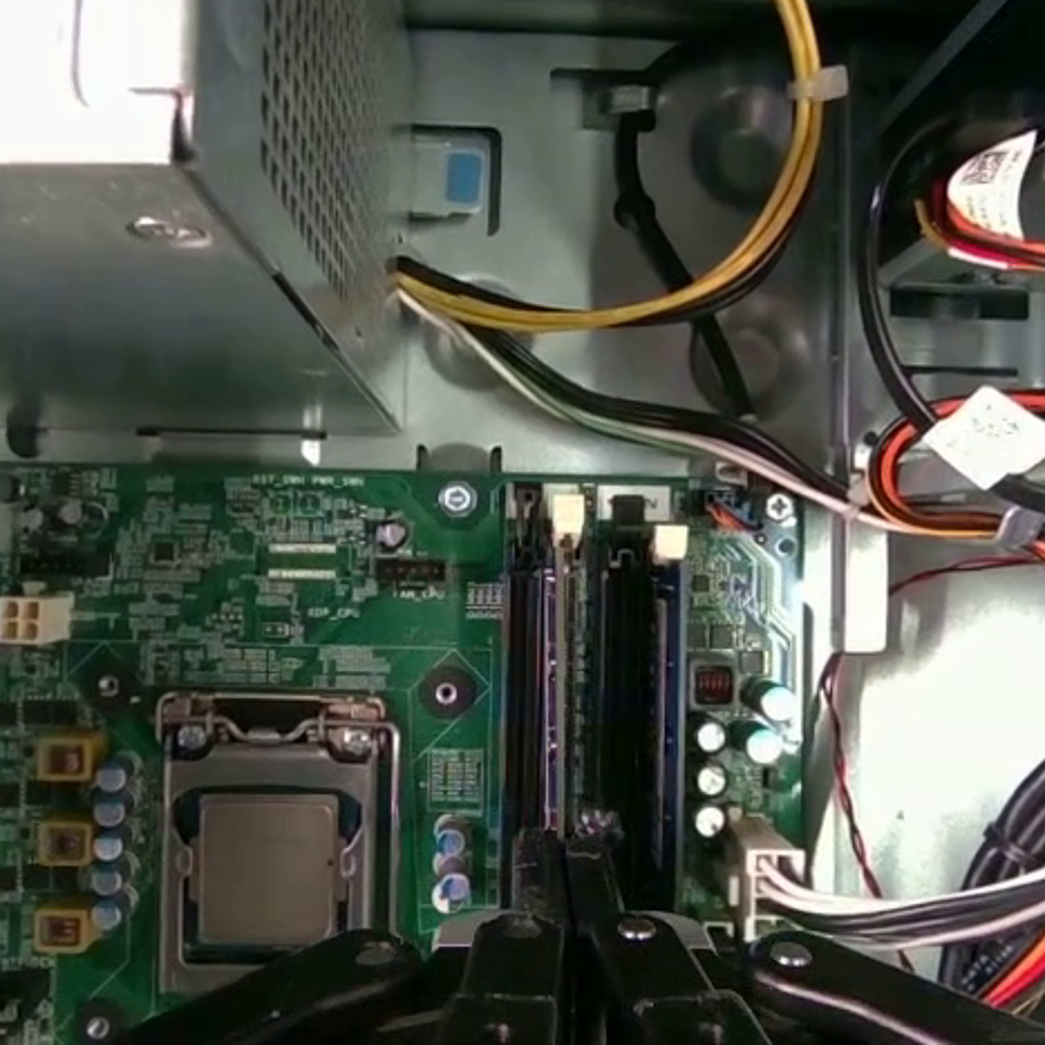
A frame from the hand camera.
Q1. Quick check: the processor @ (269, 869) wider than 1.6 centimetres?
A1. Yes

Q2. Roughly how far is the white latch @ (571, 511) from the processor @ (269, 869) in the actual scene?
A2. About 10.1 centimetres

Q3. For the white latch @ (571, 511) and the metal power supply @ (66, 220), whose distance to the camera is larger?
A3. The white latch

